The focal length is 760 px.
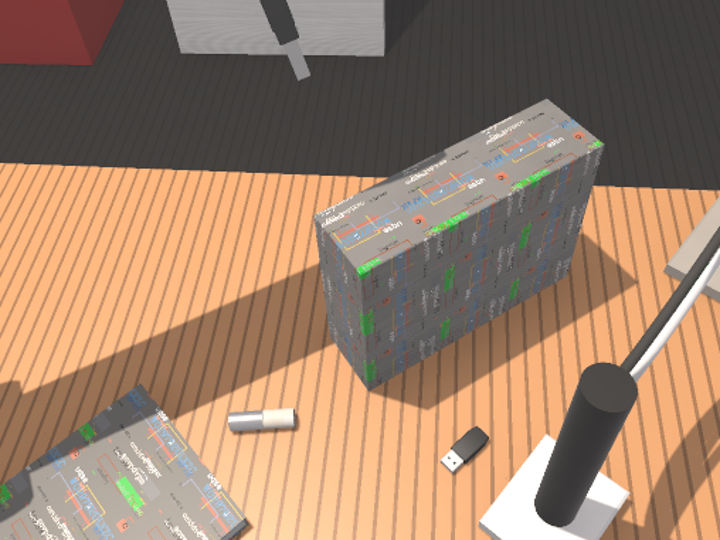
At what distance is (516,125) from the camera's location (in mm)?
551

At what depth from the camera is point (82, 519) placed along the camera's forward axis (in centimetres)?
54.1

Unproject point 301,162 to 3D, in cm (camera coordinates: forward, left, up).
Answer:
(180.9, 14.2, 26.0)

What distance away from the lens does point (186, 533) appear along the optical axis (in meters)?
0.533

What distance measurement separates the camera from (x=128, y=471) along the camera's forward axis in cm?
56.0

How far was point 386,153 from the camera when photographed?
5.949 ft

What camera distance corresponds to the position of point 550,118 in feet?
1.817

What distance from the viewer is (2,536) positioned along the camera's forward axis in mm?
535

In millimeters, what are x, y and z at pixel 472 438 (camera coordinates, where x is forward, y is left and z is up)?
(575, -82, -123)

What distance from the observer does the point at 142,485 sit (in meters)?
0.554

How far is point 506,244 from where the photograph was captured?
1.842ft
